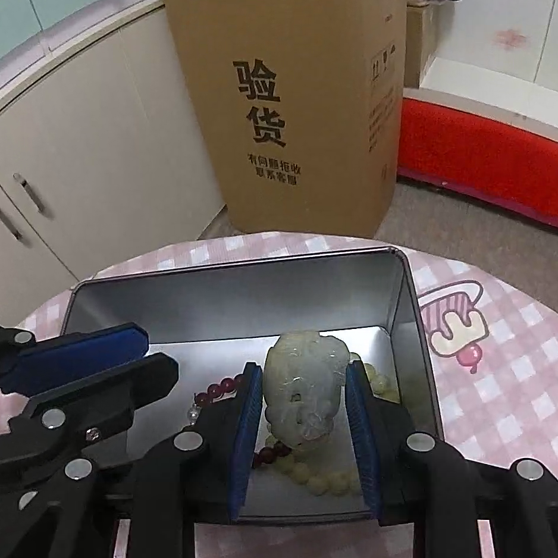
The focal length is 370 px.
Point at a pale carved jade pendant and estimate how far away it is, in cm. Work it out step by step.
Pixel: (301, 388)
Edge pixels: (287, 449), (314, 331)
Apparent span = √((314 − 287)² + (449 − 331)²) = 121 px
Physical span ≈ 4.3 cm
Depth = focal length × physical span ÷ apparent span = 370 × 4.3 ÷ 121 = 13.1 cm
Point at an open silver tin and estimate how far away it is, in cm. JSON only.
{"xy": [232, 299], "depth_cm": 16.0}
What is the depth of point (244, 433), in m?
0.09
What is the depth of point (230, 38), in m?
0.61
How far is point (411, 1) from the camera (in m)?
0.72
